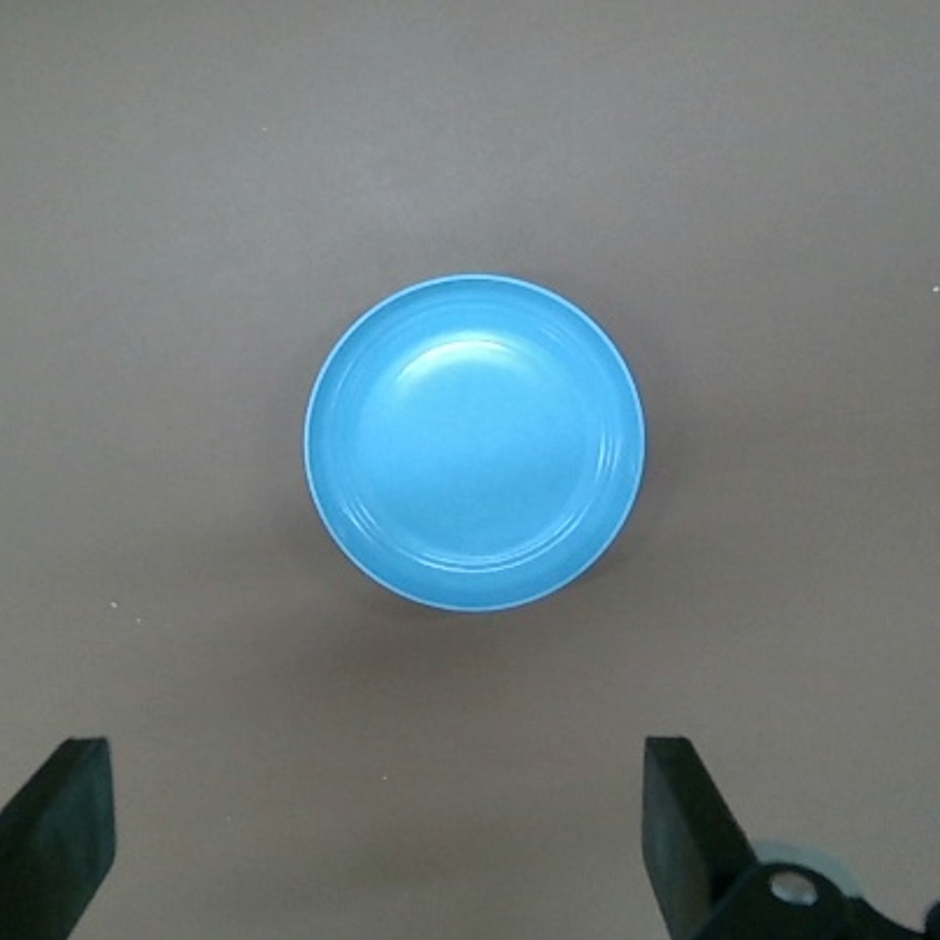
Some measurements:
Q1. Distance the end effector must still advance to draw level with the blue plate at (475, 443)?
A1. Roughly 15.0 in ahead of the tips.

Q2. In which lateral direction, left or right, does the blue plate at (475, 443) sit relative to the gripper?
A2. right

